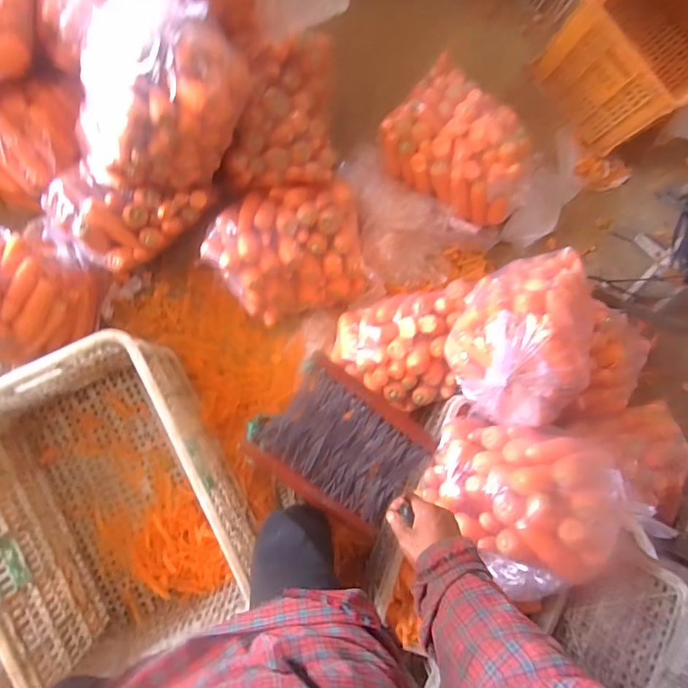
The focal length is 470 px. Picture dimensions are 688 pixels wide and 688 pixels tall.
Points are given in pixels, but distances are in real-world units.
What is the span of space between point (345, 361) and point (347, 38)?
979mm

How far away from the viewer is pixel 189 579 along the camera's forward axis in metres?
1.093

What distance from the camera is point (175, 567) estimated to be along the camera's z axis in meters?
1.101

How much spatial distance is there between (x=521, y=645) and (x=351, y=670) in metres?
0.188

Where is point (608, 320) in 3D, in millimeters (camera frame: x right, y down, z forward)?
(605, -54, 1066)

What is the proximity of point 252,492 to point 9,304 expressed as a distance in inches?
26.25

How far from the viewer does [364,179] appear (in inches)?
48.01

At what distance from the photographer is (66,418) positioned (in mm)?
1123

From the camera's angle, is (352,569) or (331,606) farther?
(352,569)

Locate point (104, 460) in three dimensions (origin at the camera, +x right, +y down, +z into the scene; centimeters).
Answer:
(-58.0, 28.2, 113.0)

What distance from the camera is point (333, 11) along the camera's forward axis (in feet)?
3.116

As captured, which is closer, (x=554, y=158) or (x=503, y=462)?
(x=503, y=462)

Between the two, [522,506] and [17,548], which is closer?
[522,506]

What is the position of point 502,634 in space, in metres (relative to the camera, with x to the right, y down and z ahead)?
(0.145, 0.264, 0.424)

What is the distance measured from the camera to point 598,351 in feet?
3.525

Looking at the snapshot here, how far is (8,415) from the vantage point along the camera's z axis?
3.445 feet

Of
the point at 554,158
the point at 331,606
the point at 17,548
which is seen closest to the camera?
the point at 331,606

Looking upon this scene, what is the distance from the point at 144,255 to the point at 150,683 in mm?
771

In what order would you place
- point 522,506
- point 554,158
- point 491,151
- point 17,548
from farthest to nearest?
point 554,158, point 491,151, point 17,548, point 522,506

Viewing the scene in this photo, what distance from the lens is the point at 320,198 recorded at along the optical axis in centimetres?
108.2

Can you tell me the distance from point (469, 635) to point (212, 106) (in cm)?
86.0

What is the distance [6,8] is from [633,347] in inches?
59.72

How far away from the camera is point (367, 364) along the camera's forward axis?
1052 millimetres
